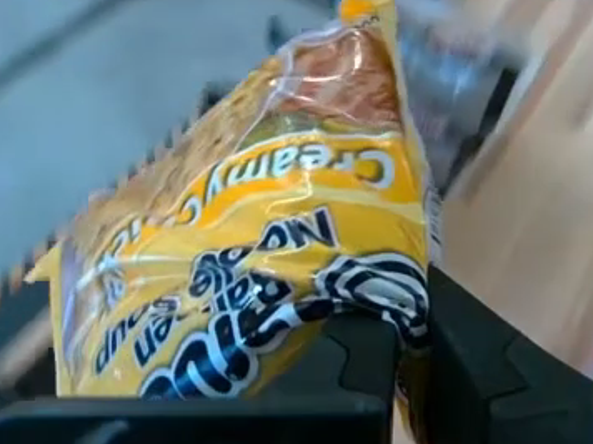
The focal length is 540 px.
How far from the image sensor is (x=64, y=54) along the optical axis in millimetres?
1755

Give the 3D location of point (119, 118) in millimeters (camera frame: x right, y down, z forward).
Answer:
(-505, -299, 1604)

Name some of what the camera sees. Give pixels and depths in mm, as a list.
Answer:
- yellow packet (245, 255): 96 mm

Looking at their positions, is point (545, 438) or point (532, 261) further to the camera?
point (532, 261)

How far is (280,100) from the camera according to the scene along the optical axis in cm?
12.1

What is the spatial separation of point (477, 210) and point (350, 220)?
0.32m

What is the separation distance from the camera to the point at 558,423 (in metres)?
0.04

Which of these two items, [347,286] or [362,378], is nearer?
[362,378]

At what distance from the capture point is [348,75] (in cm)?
12.0

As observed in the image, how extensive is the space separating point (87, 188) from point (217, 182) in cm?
147.0

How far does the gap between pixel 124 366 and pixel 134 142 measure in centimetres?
153.4

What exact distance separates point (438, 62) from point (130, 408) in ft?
1.03

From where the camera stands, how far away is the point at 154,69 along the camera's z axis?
1703mm

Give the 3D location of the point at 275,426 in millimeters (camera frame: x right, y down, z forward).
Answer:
(-1, 13, 36)

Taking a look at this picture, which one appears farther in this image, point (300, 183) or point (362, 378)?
point (300, 183)

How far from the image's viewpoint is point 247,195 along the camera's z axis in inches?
4.19

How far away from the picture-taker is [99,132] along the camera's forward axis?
5.190 ft

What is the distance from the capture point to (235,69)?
168.7cm
